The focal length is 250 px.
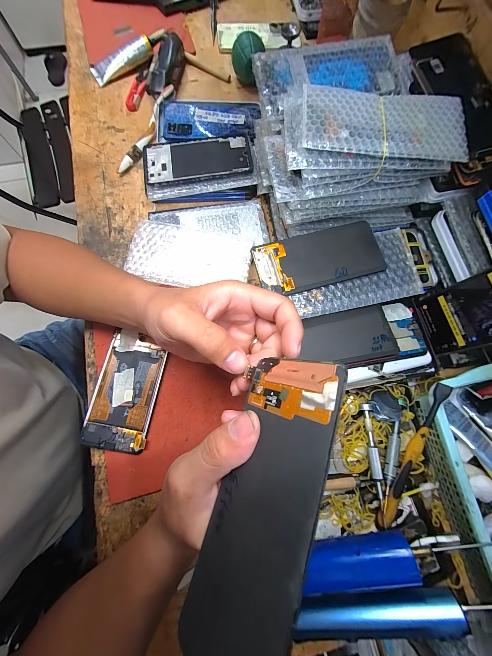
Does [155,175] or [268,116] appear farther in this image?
[155,175]

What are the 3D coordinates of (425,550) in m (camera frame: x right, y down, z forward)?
(0.166, 0.204, 0.227)

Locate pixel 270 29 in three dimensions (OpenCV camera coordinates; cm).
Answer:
(4.8, -58.0, 48.0)

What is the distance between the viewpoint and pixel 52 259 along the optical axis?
10.50 inches

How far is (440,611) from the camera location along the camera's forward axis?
0.691ft

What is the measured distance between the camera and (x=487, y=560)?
217 mm

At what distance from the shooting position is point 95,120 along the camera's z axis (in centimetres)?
41.2

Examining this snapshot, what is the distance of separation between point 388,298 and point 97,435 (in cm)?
37.8

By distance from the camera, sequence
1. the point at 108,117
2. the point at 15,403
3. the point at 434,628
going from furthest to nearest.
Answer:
the point at 108,117 > the point at 15,403 > the point at 434,628

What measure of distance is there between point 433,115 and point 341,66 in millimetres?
118

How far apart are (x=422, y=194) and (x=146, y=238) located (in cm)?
35.1

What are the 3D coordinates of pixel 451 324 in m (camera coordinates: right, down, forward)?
(0.245, -0.004, 0.295)

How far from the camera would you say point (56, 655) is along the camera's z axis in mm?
184

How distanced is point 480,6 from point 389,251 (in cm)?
30.3

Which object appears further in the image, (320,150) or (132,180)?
(132,180)

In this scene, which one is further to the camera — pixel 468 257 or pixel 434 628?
pixel 468 257

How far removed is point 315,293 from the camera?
29.4 cm

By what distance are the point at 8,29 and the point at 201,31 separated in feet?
4.552

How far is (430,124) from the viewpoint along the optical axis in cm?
25.0

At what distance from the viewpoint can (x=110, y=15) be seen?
0.449 m

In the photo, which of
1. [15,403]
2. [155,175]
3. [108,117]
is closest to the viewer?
[15,403]

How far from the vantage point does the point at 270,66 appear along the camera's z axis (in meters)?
0.280

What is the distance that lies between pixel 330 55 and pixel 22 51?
174.0cm
